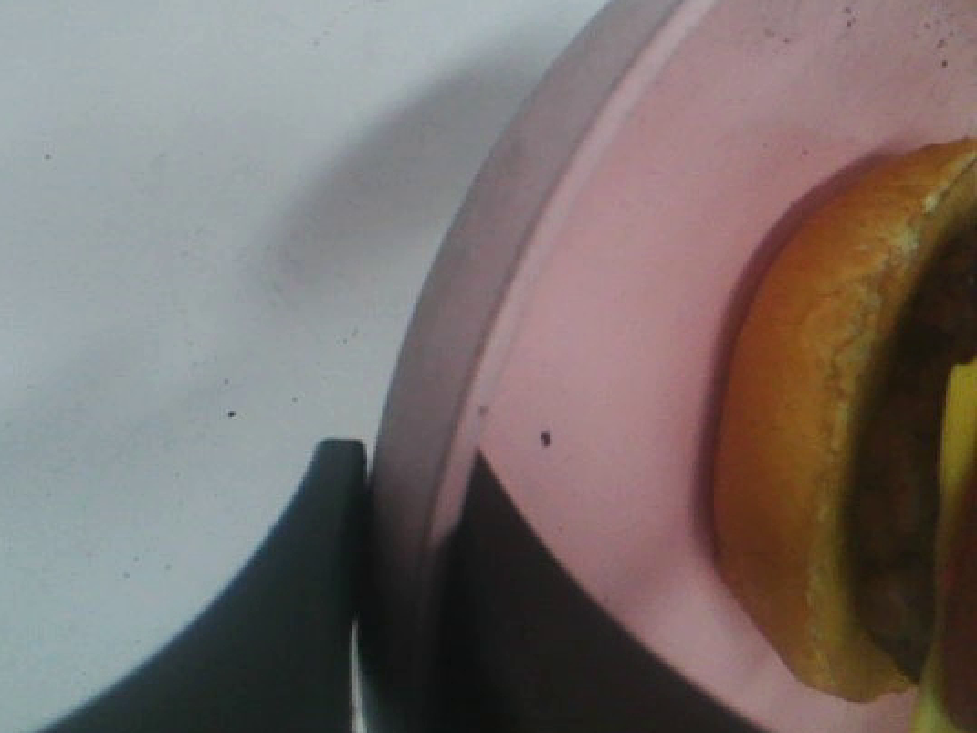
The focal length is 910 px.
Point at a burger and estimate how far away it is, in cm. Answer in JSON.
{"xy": [844, 494], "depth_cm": 14.7}
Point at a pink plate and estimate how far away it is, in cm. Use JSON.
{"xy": [797, 42], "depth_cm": 14.5}
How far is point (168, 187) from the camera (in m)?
0.226
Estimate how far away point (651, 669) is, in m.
0.071
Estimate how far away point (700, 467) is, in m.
0.161
